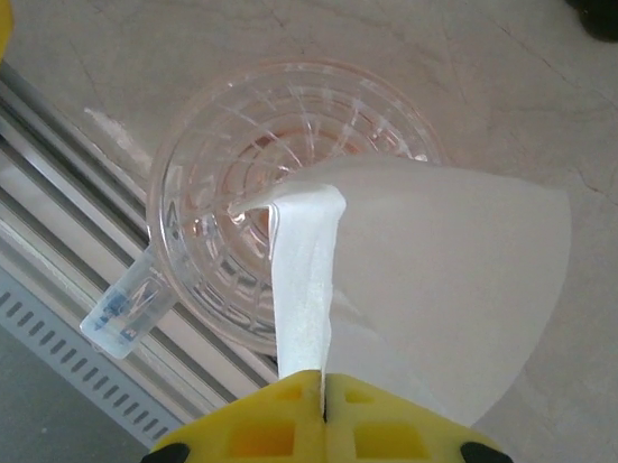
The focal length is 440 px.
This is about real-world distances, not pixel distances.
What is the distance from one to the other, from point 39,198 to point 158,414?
7.68 inches

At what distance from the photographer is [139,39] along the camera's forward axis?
29.2 cm

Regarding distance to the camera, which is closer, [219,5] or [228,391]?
[219,5]

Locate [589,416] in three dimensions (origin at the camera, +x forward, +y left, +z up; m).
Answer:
(0.358, -0.232, -0.153)

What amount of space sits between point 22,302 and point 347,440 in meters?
0.360

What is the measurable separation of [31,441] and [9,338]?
0.316 ft

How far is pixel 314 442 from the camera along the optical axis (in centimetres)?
6.4

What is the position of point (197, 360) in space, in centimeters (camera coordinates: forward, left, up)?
(35.3, 8.8, -10.3)

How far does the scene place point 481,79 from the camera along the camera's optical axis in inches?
11.50

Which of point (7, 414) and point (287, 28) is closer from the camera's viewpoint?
point (287, 28)

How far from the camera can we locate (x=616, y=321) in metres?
0.335

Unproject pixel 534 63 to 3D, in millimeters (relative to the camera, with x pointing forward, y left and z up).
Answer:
(288, -150, 112)

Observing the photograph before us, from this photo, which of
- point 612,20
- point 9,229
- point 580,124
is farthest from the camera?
point 9,229

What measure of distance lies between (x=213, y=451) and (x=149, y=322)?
0.289 m

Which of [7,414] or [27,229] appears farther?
[7,414]

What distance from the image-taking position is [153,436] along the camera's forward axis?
37.3cm

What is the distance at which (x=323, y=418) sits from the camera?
0.070m

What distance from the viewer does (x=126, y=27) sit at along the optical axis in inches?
11.41

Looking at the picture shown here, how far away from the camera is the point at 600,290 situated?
0.329 metres

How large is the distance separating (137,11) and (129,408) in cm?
30.4

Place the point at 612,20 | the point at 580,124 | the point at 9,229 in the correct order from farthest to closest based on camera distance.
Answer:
1. the point at 9,229
2. the point at 580,124
3. the point at 612,20

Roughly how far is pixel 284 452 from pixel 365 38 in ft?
0.898

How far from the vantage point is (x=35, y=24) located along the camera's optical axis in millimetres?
291
